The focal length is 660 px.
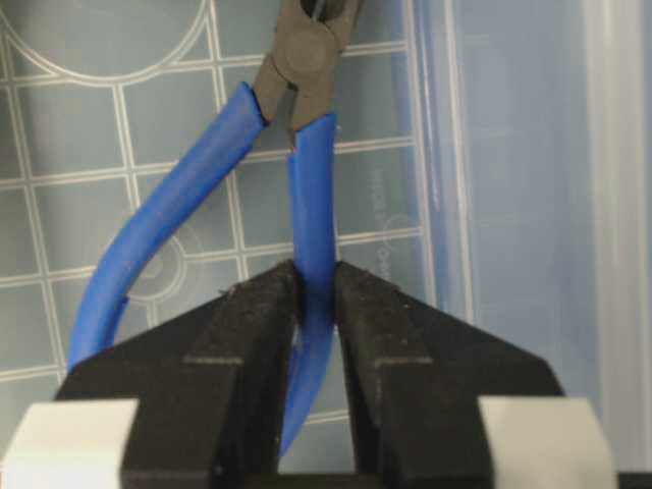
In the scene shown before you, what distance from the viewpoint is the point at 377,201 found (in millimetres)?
178

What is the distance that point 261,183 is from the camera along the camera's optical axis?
174mm

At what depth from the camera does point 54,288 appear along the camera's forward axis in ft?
0.57

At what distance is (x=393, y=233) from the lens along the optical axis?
180 mm

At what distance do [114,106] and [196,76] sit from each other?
2.2cm

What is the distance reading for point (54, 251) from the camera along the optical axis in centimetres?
17.2

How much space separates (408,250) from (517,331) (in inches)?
1.54

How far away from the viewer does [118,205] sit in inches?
6.76

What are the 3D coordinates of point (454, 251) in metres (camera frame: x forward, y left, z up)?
(0.182, -0.037, 0.001)

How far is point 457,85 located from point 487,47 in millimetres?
12

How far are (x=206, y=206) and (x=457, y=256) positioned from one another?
0.229 ft

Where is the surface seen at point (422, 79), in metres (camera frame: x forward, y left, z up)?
(0.174, -0.026, 0.046)

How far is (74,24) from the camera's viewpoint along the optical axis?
0.534 feet

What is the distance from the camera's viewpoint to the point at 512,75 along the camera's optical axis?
6.83 inches

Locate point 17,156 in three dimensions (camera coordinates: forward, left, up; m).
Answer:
(0.167, 0.077, 0.025)

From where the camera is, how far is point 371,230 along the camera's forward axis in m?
0.18

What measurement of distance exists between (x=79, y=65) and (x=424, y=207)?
96 millimetres
